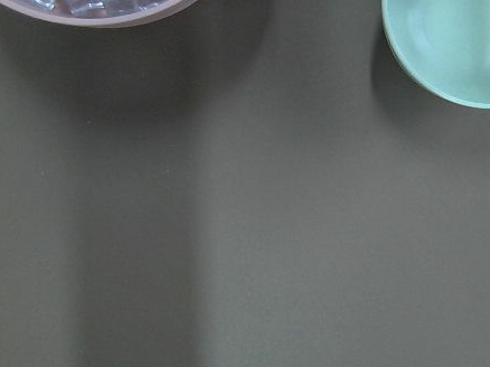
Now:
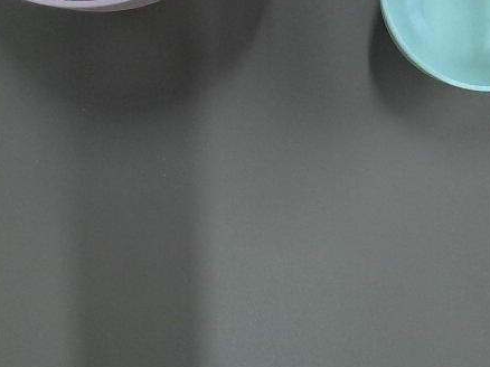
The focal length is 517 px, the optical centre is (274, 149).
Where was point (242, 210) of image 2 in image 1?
[244, 223]
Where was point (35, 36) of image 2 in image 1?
[41, 49]
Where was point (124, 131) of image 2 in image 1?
[128, 144]
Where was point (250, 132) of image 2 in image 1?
[253, 146]
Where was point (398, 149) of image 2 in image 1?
[400, 163]
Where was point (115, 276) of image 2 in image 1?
[118, 288]
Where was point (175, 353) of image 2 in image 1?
[176, 365]
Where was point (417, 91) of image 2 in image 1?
[419, 106]
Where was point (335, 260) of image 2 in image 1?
[336, 273]
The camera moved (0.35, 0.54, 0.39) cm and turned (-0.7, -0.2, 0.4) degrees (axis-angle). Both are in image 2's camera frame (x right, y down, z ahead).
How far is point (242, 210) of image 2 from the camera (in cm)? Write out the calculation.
Same point in image 1: (244, 223)
Lens distortion: small
With the camera's turn undone = (244, 223) rotated by (0.7, 0.2, -0.4) degrees = (246, 217)
Disparity in y = 217 - 210 = 7 px, too small to triangulate
Depth: about 36.6 cm
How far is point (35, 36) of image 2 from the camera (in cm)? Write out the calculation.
Same point in image 1: (41, 49)
Lens distortion: small
With the camera's turn undone = (41, 49) rotated by (0.7, 0.2, -0.4) degrees = (42, 44)
Disparity in y = 44 - 36 = 8 px, too small to triangulate
Depth: about 36.4 cm
